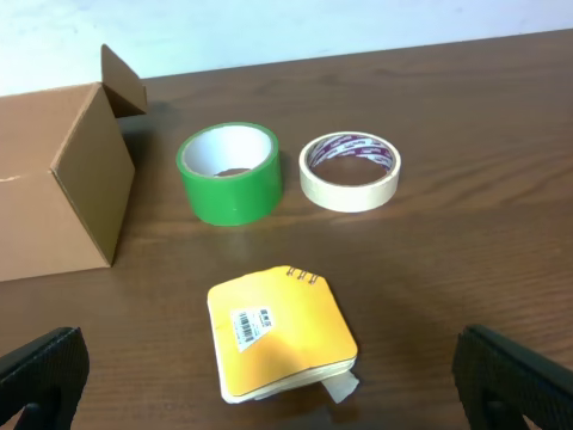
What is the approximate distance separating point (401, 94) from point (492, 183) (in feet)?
0.589

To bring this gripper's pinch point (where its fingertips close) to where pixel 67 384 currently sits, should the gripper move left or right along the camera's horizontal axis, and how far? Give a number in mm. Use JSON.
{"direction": "left", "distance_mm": 46}

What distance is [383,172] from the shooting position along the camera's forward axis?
37.0 cm

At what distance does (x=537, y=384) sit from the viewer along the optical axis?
6.9cm

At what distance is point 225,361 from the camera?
0.736 ft

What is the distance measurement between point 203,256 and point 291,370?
12.7 cm

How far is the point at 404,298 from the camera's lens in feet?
0.881

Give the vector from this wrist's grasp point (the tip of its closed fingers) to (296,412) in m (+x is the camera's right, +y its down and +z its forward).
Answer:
(0.010, 0.077, 0.123)

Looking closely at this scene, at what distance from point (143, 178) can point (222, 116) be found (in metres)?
0.134

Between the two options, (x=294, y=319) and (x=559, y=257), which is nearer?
(x=294, y=319)

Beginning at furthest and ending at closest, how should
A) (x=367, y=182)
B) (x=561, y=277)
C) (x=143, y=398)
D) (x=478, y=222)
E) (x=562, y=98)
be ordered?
(x=562, y=98), (x=367, y=182), (x=478, y=222), (x=561, y=277), (x=143, y=398)

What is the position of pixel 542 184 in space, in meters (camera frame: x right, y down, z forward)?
(0.221, -0.026, 0.343)

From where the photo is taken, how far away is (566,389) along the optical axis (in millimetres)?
64

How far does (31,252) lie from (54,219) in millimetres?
43

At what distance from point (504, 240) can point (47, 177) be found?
1.065 feet

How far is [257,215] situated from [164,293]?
0.099 metres

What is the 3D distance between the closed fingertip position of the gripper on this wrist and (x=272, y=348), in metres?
0.139

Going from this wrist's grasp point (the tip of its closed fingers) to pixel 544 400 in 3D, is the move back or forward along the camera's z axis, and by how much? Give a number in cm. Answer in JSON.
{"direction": "back", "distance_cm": 2.8}

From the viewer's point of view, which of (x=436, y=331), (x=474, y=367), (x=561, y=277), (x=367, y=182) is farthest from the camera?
(x=367, y=182)

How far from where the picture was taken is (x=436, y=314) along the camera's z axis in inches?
10.15

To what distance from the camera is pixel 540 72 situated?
49.3cm

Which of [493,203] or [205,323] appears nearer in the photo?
[205,323]

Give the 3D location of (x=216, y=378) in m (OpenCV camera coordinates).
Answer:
(-0.043, 0.100, 0.235)

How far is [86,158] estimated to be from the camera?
0.944 feet

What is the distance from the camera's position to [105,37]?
53.4 centimetres

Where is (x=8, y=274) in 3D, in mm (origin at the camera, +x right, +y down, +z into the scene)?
(-219, 47, 292)
